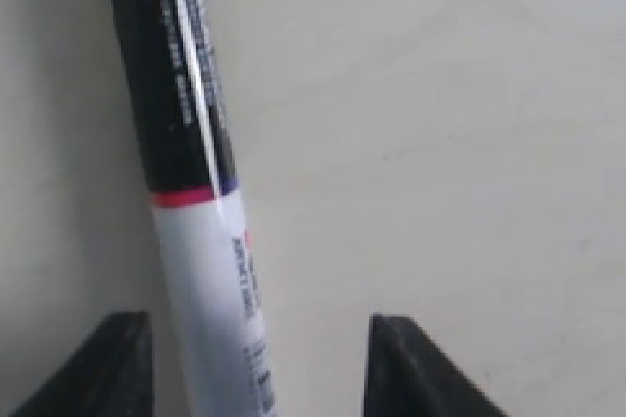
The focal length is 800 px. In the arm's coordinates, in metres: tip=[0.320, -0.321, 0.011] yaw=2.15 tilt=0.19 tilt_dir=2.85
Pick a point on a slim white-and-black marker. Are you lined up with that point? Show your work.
Slim white-and-black marker: at (206, 296)
Where the gripper would land: (258, 335)
Error right in the picture ≈ -0.009 m
Error up in the picture ≈ 0.007 m
Picture right, in the arm's axes = (cos(yaw), sin(yaw)) = (cos(2.15), sin(2.15)) = (-0.547, 0.837)
Picture up, in the arm's axes = (-sin(yaw), cos(yaw)) = (-0.837, -0.547)
Move = error right × picture right + error up × picture up = -0.009 × (-0.547, 0.837) + 0.007 × (-0.837, -0.547) = (-0.001, -0.011) m
Goal = tip + move = (0.320, -0.321) + (-0.001, -0.011) = (0.319, -0.332) m
Length of the move = √((-0.001)² + (-0.011)²) = 0.011 m
Lined up (within 0.02 m)? 0.011 < 0.02, so yes
